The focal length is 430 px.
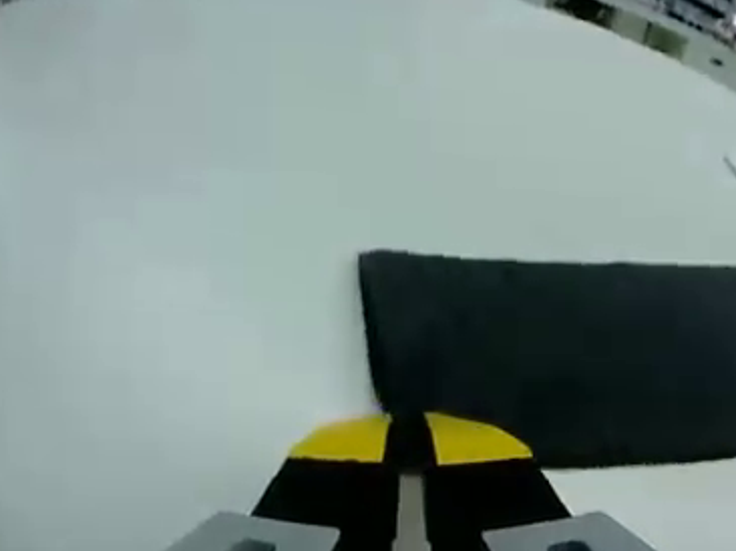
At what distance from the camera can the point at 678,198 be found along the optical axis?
0.250m

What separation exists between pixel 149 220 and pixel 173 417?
0.102m

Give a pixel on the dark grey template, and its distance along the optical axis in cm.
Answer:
(610, 356), 14.9 cm

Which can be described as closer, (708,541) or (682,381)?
(708,541)

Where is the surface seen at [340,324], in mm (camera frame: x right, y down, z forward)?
(-10, 18, 159)

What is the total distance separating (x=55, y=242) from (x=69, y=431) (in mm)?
101

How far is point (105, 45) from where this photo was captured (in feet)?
1.195

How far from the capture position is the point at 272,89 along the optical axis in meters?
0.290

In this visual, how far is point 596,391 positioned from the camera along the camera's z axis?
0.455 feet

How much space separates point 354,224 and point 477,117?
15.4 centimetres

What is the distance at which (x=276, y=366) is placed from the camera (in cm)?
14.4

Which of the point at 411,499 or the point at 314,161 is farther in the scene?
the point at 314,161

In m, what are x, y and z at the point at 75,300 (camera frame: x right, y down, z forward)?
(-0.124, 0.014, 0.149)

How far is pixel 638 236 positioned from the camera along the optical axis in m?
0.214

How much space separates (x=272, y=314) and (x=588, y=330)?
126mm

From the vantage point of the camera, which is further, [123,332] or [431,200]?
[431,200]

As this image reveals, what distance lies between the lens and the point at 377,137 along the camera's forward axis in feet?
0.830

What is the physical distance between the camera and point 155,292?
0.158 meters
